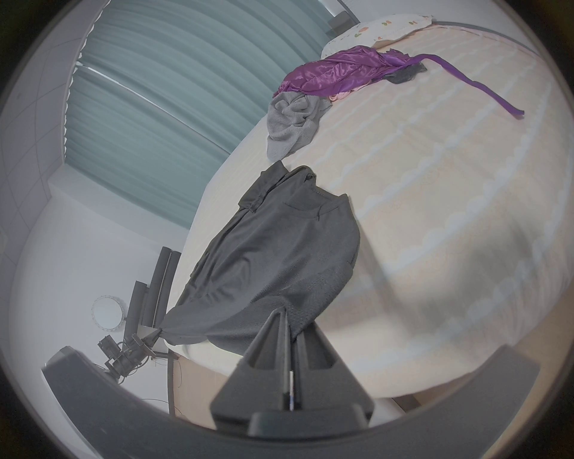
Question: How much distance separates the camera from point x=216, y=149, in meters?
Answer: 1.512 meters.

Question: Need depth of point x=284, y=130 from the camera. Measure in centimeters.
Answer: 33.8 centimeters.

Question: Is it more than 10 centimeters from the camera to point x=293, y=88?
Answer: Yes.

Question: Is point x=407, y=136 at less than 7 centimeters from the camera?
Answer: No.

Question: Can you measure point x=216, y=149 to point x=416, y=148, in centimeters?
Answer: 183.0 centimeters.

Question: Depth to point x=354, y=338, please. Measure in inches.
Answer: 5.0 inches.

